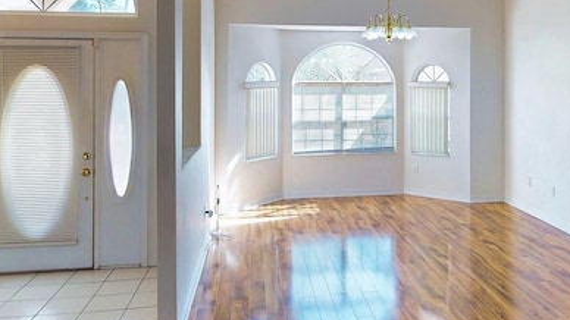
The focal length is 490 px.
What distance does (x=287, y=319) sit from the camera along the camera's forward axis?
3.41 metres

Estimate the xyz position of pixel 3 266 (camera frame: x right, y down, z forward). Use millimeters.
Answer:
(-2423, 915, 4638)

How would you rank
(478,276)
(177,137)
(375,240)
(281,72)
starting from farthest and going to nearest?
(281,72), (375,240), (478,276), (177,137)

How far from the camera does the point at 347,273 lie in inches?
167

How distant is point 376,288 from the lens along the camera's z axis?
388 cm

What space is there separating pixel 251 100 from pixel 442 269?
371cm

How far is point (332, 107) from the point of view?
7589 millimetres

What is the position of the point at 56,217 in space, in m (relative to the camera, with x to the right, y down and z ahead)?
(-1.99, 0.50, 4.62)

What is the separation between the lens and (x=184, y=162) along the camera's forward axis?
11.7 ft

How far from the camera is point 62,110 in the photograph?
452 cm

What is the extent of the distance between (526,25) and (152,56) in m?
4.63

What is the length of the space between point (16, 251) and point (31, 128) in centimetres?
109

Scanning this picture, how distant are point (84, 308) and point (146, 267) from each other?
0.90 metres

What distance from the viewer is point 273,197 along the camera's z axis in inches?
288

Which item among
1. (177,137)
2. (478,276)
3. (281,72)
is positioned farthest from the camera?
(281,72)

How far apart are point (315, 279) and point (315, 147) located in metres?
3.68

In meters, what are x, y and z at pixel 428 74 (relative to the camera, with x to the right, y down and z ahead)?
(2.21, -1.32, 7.26)

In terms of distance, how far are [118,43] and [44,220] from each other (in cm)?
170

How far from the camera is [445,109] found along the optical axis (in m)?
7.08

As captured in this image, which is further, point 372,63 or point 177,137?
point 372,63

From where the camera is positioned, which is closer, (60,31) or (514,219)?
(60,31)

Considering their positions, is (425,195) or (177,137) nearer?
(177,137)

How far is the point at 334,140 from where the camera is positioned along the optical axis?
7.63 meters
